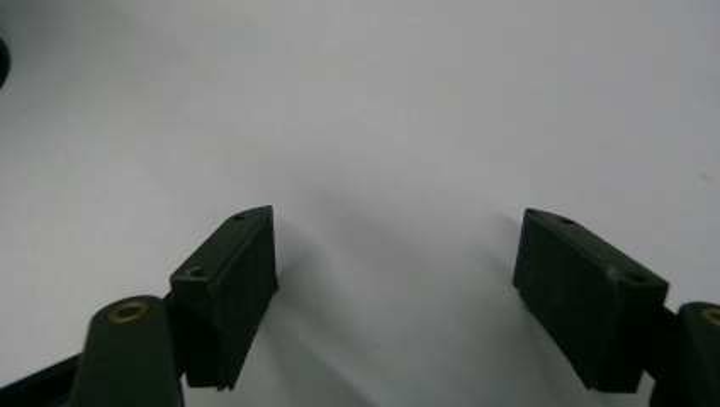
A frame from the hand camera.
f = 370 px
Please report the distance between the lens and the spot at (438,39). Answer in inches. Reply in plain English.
It's about 6.2 in away.
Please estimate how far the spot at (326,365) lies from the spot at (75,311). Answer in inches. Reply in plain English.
About 2.8 in apart.
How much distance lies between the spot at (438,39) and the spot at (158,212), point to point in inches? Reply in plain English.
Best guess: 5.1 in.
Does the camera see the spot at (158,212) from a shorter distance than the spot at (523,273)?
Nope
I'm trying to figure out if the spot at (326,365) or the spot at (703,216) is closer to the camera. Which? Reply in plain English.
I'd say the spot at (326,365).
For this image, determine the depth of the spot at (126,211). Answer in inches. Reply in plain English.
Maybe 4.6 in.
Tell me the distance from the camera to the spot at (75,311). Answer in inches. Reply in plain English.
4.0 in from the camera.
